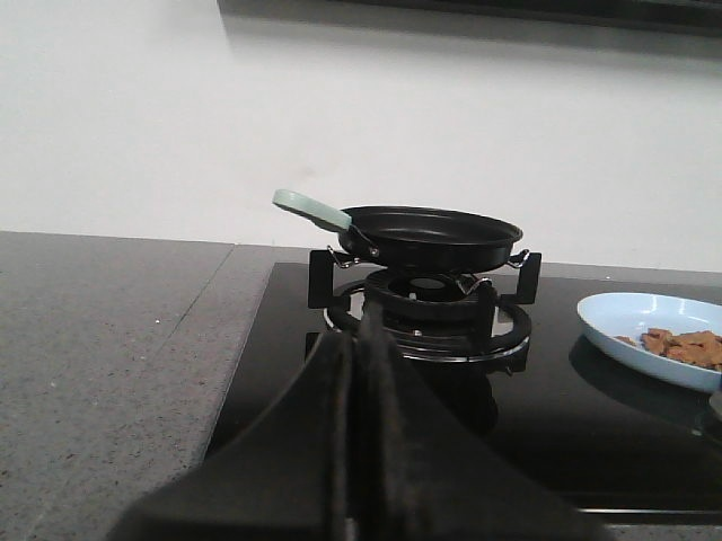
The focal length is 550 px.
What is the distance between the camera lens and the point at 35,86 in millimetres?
677

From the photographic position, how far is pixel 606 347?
426 mm

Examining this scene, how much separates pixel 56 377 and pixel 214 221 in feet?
1.286

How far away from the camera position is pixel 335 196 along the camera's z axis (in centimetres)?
73.4

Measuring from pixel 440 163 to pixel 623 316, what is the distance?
1.016ft

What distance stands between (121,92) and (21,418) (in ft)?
1.580

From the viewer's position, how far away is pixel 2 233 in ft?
2.319

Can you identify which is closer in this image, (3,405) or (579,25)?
(3,405)

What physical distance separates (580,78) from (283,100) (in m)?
0.378

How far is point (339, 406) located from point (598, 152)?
73.3 centimetres

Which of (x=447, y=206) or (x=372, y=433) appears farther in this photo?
(x=447, y=206)

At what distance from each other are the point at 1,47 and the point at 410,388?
763 mm

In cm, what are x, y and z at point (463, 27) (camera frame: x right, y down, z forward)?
(12.5, -26.9, 68.5)

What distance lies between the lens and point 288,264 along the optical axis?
2.144 feet

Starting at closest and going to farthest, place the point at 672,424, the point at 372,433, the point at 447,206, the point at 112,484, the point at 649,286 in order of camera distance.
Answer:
1. the point at 372,433
2. the point at 112,484
3. the point at 672,424
4. the point at 649,286
5. the point at 447,206

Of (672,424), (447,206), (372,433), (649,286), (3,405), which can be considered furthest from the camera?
(447,206)

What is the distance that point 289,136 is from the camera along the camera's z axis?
71.1cm

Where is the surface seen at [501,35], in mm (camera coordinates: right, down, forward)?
(173, -260, 690)

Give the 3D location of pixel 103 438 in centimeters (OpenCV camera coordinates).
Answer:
(-13.7, 10.3, 29.7)

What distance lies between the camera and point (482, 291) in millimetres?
397

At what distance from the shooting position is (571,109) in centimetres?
71.9

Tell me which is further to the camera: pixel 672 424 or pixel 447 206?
pixel 447 206

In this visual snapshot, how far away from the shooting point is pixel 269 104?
27.48 inches
